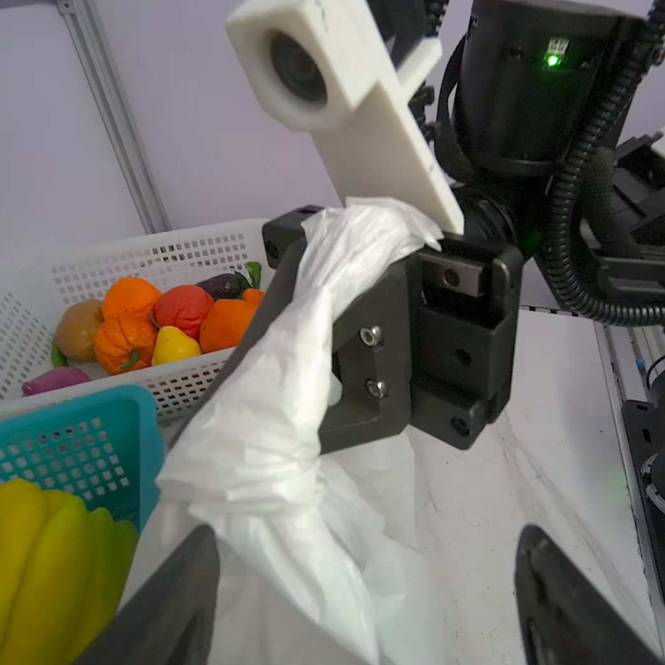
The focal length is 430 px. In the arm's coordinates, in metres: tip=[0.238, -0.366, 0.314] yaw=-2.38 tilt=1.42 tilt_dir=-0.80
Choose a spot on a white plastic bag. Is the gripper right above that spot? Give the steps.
White plastic bag: pixel (287, 526)
Where the gripper would land: (369, 574)
Offset right in the picture ≈ -0.018 m
Offset up in the picture ≈ 0.005 m
Picture right, in the arm's axes = (cos(yaw), sin(yaw)) = (cos(-2.38), sin(-2.38)) = (-0.724, -0.690)
Picture up, in the arm's axes = (-sin(yaw), cos(yaw)) = (0.690, -0.724)
Move = offset right * picture right + offset up * picture up = -0.018 * (-0.724, -0.690) + 0.005 * (0.690, -0.724) = (0.016, 0.009) m
New position = tip + move = (0.238, -0.366) + (0.016, 0.009) = (0.254, -0.357) m
Length of the move = sqrt(0.016^2 + 0.009^2) = 0.018 m
Lined up (within 0.02 m)? 0.018 < 0.02, so yes
